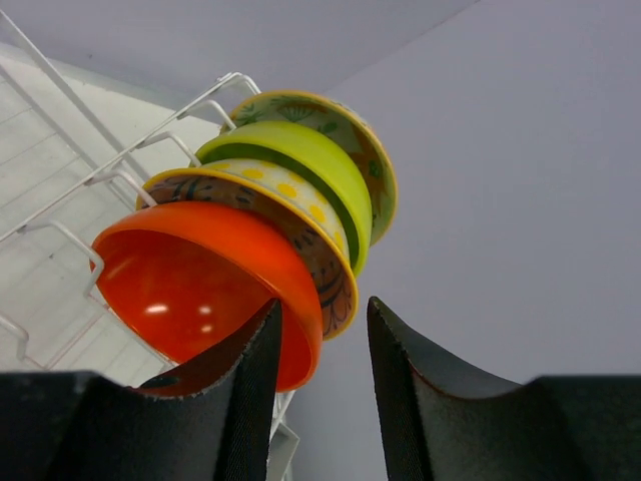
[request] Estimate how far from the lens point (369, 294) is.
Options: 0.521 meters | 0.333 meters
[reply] 0.521 meters
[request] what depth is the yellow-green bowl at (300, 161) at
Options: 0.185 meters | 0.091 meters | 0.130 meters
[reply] 0.185 meters
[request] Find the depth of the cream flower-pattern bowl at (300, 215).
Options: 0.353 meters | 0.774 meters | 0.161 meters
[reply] 0.161 meters
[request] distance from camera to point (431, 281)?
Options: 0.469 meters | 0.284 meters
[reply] 0.469 meters
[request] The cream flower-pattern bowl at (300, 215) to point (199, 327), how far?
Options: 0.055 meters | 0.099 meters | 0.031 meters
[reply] 0.099 meters
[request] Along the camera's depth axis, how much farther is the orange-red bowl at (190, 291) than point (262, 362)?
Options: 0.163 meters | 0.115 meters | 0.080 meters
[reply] 0.115 meters
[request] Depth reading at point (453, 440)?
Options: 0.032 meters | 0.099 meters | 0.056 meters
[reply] 0.056 meters
